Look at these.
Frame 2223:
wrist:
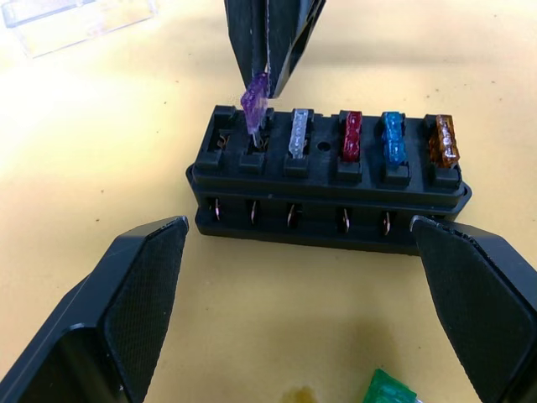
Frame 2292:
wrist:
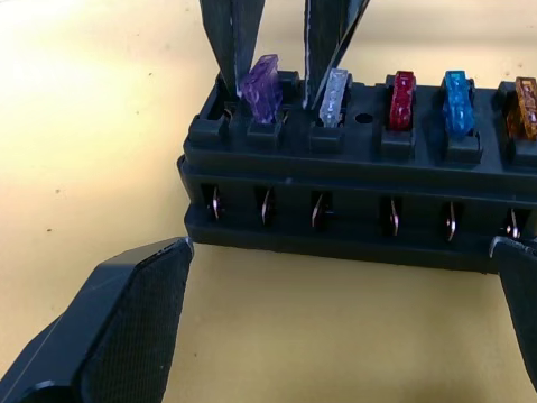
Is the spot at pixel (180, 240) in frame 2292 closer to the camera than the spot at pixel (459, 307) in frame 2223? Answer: No.
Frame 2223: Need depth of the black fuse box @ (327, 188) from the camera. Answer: 4.3 inches.
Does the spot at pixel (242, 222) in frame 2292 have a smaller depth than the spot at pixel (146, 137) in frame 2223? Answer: Yes.
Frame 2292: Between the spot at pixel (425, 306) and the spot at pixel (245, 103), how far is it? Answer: 2.8 inches.
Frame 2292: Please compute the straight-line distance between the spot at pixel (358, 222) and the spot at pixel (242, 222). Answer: 1.2 inches.
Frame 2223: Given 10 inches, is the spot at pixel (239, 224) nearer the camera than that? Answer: Yes.
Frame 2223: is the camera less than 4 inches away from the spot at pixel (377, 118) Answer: No.
